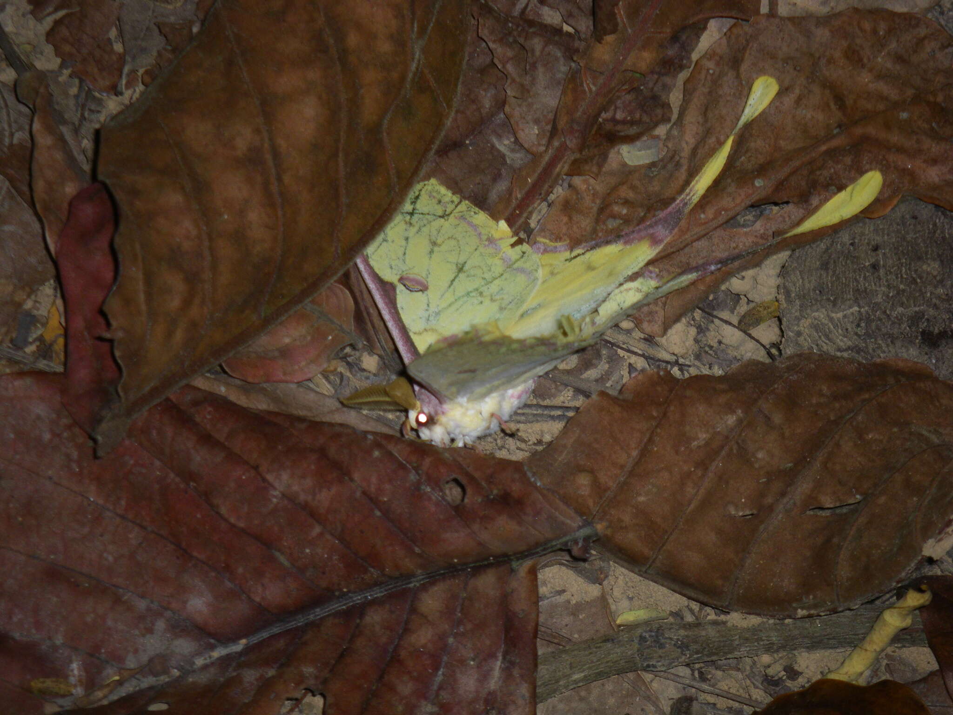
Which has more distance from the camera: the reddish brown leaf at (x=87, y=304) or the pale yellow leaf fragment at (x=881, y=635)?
My answer is the pale yellow leaf fragment.

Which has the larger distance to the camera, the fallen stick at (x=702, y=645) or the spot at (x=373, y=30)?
It's the fallen stick at (x=702, y=645).

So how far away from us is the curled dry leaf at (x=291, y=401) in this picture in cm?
Somewhere near 19 cm.

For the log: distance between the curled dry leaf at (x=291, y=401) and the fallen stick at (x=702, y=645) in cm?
I'd say 11 cm.

